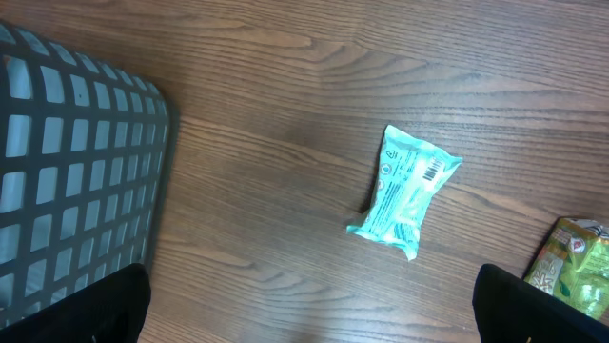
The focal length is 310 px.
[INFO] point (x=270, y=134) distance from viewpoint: 38cm
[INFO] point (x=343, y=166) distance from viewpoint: 37cm
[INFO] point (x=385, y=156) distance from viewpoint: 34cm
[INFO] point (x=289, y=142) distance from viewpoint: 37cm
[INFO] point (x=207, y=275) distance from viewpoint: 42cm
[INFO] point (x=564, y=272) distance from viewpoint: 29cm
